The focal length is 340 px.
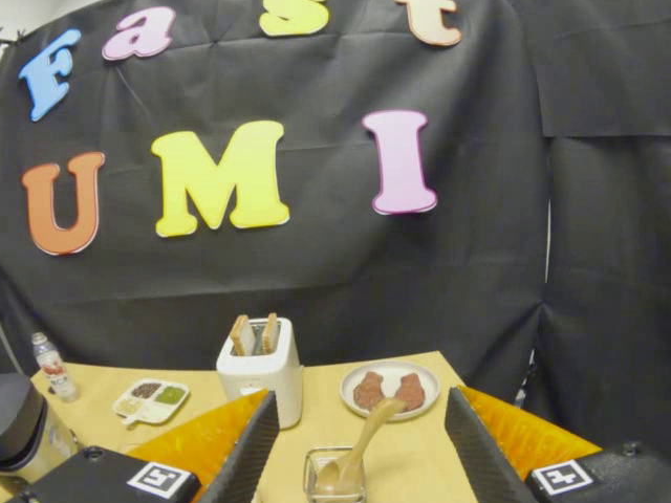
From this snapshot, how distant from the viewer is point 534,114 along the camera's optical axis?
83.9cm

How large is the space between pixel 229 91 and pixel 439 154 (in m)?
0.599

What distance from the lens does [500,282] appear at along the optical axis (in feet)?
2.976

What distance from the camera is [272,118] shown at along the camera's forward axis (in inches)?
31.88

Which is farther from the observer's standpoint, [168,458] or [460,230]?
[460,230]

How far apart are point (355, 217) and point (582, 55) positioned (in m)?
0.917

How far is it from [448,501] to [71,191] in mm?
1160

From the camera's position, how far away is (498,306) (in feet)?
3.006

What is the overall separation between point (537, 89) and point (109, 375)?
1590 mm

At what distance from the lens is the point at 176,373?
2.363ft

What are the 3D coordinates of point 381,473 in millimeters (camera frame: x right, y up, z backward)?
(64, -381, -404)

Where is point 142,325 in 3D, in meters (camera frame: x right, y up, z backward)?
(-0.535, -0.222, -0.796)

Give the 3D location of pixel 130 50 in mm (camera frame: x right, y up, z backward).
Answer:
(-627, 690, -689)

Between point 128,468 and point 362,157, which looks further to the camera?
point 362,157

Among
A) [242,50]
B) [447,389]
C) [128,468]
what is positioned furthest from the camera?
[242,50]

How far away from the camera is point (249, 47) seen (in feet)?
2.490

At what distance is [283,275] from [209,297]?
0.206m

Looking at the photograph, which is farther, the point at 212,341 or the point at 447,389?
the point at 212,341

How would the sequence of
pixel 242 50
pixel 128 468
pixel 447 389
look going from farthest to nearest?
pixel 242 50
pixel 447 389
pixel 128 468

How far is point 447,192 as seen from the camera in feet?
2.823

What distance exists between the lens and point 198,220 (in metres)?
0.809

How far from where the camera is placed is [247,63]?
2.523 ft

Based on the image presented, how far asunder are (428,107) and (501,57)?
387mm
